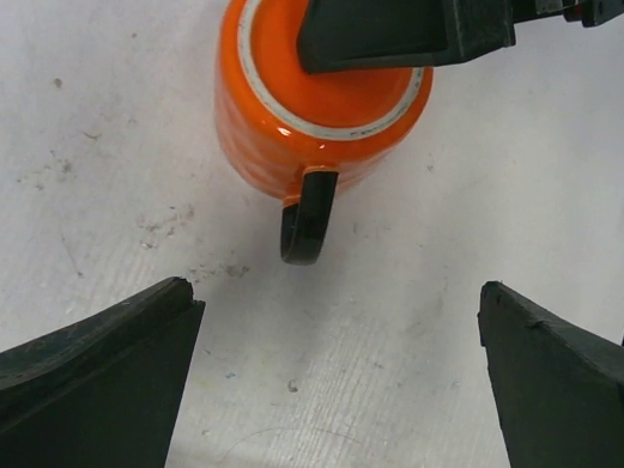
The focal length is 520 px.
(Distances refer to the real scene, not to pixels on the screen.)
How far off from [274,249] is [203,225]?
0.122 feet

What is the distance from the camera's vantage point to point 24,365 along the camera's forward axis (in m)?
0.087

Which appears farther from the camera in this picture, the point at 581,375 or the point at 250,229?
the point at 250,229

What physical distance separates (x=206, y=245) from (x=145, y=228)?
30 millimetres

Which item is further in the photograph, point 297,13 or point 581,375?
point 297,13

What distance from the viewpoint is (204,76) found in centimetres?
26.7

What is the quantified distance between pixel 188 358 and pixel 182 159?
13.8cm

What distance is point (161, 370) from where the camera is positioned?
0.125 metres

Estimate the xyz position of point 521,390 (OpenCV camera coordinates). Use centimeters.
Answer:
(4.5, 3.4, 10.9)

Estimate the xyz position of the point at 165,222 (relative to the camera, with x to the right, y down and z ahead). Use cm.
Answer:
(-7.0, -0.6, 25.7)

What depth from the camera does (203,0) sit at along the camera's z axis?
270 millimetres

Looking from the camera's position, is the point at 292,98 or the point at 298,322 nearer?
the point at 292,98

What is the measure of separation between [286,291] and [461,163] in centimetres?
12.1

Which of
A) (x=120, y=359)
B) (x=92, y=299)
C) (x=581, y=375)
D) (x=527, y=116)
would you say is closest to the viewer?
(x=581, y=375)

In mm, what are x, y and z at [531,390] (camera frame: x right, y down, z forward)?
(45, 32, 102)

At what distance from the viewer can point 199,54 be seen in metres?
0.267

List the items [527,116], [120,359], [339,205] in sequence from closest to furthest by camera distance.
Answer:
[120,359]
[339,205]
[527,116]

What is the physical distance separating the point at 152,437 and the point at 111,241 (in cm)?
15.0

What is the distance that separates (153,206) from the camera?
0.257m

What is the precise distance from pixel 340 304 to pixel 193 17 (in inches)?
6.49

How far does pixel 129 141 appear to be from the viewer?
0.846 feet

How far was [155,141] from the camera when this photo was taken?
26.0 cm

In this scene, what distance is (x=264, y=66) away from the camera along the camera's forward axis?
0.181 m
